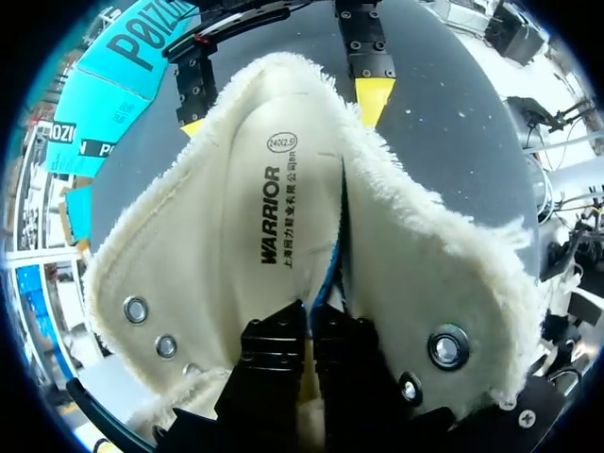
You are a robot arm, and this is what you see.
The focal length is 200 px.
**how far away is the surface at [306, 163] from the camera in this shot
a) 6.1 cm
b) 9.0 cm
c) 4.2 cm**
b

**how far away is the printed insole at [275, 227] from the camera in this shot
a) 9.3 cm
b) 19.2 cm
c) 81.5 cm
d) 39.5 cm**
a

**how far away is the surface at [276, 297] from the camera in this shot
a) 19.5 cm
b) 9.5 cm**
b

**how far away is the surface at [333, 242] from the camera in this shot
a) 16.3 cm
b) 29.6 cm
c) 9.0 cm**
c

